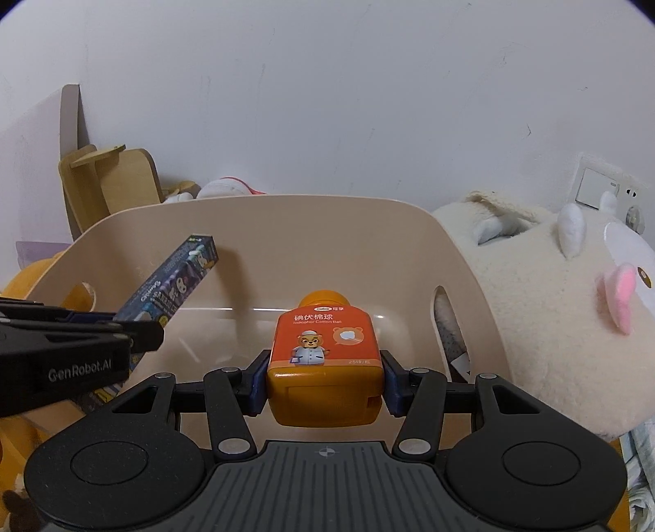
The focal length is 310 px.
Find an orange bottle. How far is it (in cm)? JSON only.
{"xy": [326, 374], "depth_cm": 11.2}
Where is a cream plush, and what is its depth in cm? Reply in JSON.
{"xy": [569, 289], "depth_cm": 14.4}
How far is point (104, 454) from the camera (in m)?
0.04
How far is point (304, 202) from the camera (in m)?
0.23
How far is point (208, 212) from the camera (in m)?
0.24
